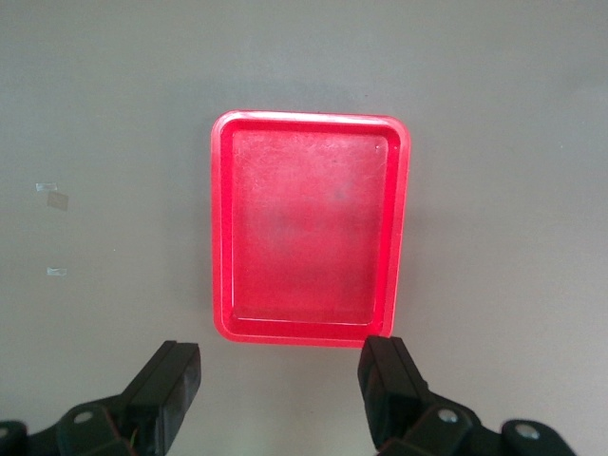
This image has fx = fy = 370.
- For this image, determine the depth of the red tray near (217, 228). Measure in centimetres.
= 51.4
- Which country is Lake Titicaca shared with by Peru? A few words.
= Bolivia
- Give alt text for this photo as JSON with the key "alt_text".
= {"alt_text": "An empty red rectangular tray on a plain gray surface, with two black gripper fingers at the bottom of the view."}
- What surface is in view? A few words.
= A plain, smooth gray surface
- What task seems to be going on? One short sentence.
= A gripper seems to be reaching toward an empty red tray, perhaps to pick it up or move it.
